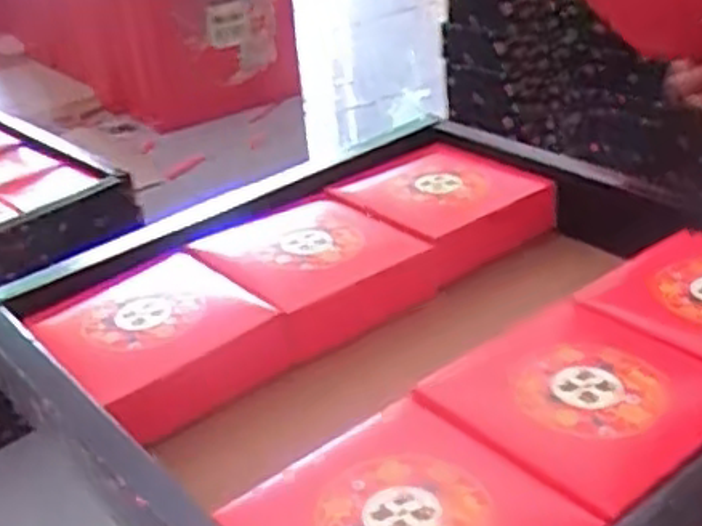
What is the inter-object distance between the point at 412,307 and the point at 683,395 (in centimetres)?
20.4

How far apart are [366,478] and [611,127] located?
3.349 ft

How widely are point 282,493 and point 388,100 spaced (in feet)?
7.821

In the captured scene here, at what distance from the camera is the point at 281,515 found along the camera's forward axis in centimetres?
46.3

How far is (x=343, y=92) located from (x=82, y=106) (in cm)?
81.5

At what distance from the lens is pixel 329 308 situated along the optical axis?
60.2cm

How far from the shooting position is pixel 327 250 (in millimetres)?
657

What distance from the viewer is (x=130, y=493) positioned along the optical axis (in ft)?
1.423

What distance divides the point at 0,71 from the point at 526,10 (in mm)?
1946

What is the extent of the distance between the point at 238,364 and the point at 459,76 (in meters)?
1.047

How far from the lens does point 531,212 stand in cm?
71.6

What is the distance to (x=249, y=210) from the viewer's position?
28.05 inches

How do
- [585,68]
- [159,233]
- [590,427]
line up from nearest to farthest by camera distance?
1. [590,427]
2. [159,233]
3. [585,68]

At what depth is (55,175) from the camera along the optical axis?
1319 millimetres

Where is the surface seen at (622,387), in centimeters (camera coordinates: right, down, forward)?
(14.0, 6.4, 47.6)

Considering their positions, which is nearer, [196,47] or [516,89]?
[516,89]

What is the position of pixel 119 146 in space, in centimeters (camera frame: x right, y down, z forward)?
(-57.2, -28.7, 224.1)

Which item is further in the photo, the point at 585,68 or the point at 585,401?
the point at 585,68

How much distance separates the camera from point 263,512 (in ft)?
1.522

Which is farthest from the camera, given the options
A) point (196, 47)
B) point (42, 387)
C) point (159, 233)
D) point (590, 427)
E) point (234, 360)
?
point (196, 47)

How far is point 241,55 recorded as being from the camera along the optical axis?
246.6 centimetres

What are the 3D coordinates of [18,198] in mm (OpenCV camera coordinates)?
(-488, -95, 1324)

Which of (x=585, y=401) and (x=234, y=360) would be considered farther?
(x=234, y=360)
